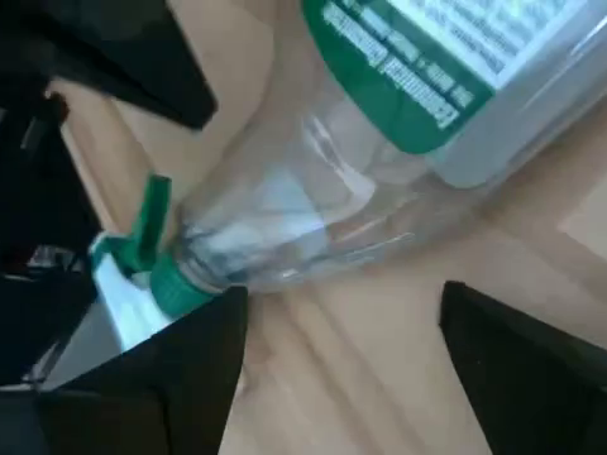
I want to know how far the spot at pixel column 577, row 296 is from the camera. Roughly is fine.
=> 9 centimeters.
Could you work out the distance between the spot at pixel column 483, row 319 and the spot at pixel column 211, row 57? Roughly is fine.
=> 16 centimeters.
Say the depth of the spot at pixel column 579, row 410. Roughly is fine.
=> 6 centimeters.
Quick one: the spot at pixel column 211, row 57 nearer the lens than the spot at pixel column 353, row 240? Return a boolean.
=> False
